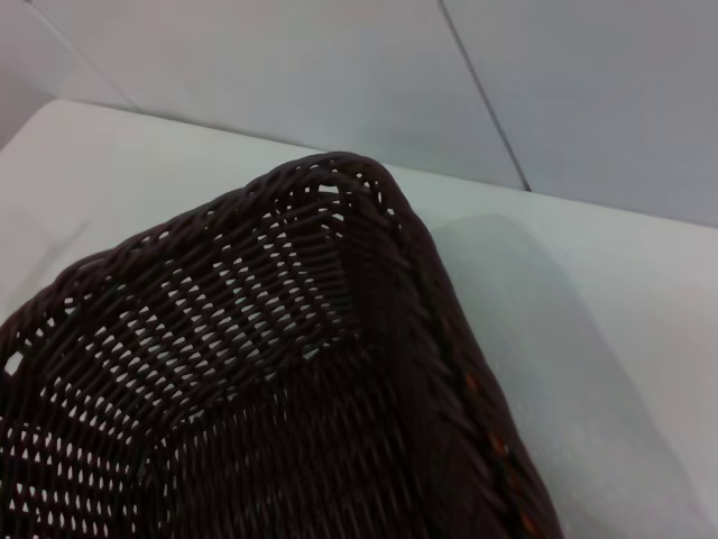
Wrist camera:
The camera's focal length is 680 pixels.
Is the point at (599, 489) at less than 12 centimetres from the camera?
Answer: Nope
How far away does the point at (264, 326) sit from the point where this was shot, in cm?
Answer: 34.8 centimetres
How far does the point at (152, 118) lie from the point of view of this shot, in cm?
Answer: 58.8 centimetres
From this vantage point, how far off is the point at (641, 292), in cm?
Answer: 29.9 centimetres
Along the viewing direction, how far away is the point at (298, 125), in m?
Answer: 0.440 metres
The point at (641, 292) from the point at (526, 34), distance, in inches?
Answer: 4.9 inches
